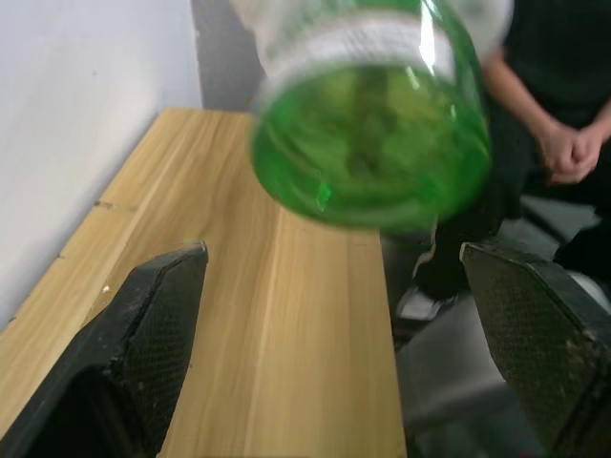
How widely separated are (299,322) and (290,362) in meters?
0.035

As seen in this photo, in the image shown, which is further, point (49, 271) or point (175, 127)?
point (175, 127)

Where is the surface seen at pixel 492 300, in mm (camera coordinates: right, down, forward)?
(46, 18, 90)

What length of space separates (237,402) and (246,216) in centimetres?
19.4

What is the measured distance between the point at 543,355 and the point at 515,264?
1.9cm

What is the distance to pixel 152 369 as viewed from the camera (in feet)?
0.222

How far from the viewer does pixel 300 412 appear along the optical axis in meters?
0.254

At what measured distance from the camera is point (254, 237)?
37.4cm

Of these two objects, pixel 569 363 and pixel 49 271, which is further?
pixel 49 271

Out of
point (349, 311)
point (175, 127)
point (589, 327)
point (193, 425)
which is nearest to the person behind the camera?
point (589, 327)

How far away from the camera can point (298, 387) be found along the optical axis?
267mm

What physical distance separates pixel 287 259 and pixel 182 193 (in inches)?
6.04

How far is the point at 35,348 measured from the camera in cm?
27.7

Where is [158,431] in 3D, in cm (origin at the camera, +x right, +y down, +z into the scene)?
(-2.7, 3.8, 6.8)

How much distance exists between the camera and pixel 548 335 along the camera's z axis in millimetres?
69

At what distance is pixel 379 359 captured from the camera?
288 mm

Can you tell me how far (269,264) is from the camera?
34.9 centimetres
